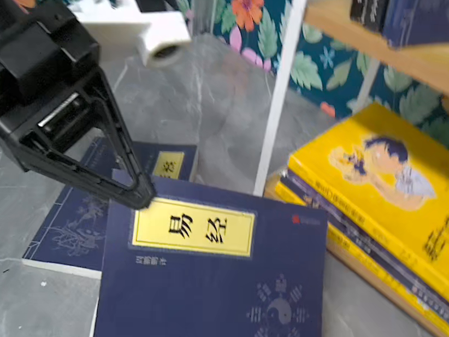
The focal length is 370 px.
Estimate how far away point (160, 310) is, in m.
0.25
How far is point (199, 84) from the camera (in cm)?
61.7
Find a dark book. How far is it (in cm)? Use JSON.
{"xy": [211, 279], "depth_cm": 26.9}
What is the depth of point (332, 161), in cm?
37.7
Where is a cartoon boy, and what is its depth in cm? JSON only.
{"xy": [383, 158], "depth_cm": 38.6}
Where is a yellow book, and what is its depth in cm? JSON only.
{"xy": [433, 211], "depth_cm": 34.7}
